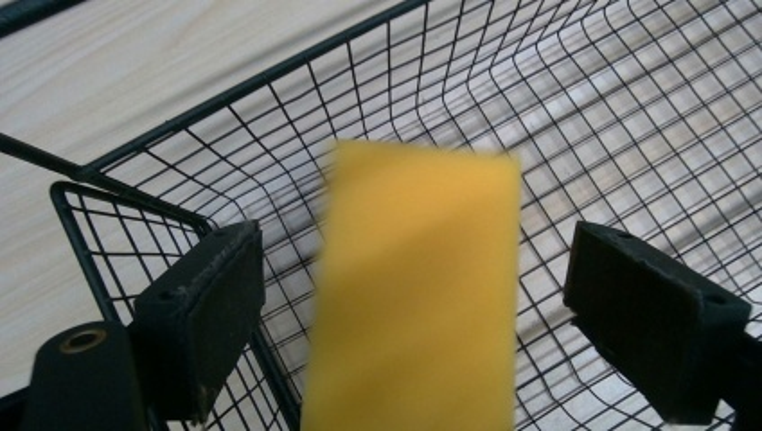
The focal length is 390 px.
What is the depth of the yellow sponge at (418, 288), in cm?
13.7
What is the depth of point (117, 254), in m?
0.104
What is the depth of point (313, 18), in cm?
19.3
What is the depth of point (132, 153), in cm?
10.1
